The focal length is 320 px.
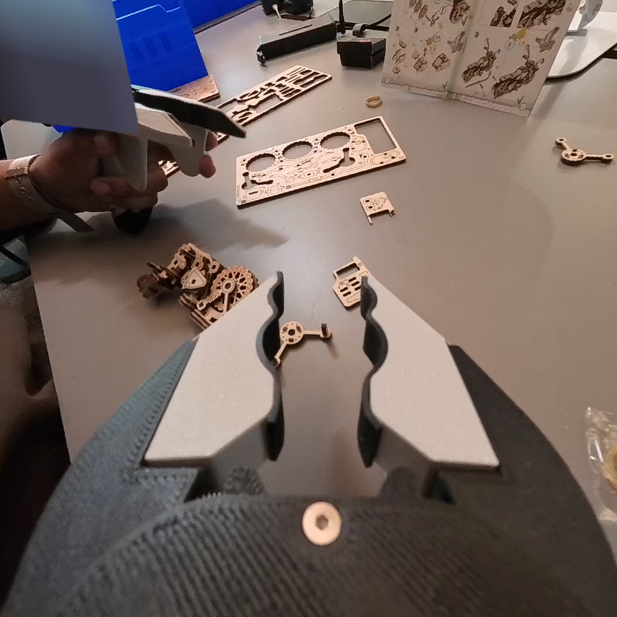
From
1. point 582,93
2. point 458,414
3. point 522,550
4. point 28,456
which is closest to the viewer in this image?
point 522,550

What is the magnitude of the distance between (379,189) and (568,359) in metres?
0.19

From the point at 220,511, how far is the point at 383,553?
2.6cm

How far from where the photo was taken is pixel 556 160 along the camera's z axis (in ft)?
0.79

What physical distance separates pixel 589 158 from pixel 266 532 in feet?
1.07

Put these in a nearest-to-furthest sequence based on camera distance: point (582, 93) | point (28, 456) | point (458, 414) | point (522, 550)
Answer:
point (522, 550) < point (458, 414) < point (28, 456) < point (582, 93)

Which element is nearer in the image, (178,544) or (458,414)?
(178,544)

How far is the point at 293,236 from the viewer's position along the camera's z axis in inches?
10.42

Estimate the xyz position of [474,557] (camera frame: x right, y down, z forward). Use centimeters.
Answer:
(2.5, 3.6, 4.5)

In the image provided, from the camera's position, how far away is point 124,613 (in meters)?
0.04

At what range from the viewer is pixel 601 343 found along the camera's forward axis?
0.16 metres

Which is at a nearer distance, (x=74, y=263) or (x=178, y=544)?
(x=178, y=544)

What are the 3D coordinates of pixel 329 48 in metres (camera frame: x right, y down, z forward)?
(0.036, -0.418, 0.502)

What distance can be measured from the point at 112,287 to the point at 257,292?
22.3cm

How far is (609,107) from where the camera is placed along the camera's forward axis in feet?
0.86

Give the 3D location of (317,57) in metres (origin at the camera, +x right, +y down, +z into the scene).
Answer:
(0.016, -0.394, 0.491)

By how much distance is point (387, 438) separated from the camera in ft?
0.23

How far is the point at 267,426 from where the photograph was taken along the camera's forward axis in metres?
0.07

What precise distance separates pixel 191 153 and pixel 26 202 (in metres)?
0.16

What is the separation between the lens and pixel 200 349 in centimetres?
9.2

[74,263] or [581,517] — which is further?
[74,263]

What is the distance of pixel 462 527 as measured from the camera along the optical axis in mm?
49

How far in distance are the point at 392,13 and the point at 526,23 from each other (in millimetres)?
136
